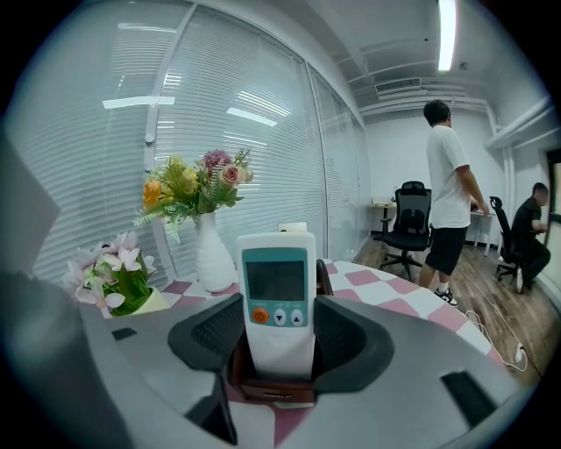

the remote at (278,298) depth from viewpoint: 9.5 cm
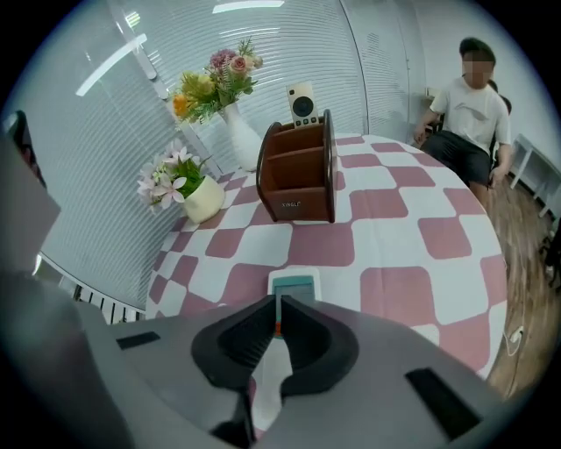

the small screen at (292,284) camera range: 13.6 cm
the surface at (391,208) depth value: 16.2 cm
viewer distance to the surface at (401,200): 16.3 cm
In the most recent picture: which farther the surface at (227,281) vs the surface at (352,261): the surface at (227,281)
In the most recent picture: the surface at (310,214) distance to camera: 18.9 cm
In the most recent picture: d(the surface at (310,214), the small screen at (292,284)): 10.2 cm
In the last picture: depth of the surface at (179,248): 29.7 cm
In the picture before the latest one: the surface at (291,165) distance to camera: 74.6 cm
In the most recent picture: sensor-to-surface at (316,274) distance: 13.3 cm
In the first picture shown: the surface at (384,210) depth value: 222.9 cm
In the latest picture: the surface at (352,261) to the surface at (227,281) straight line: 17.8 cm
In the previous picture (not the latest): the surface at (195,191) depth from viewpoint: 24.4 cm
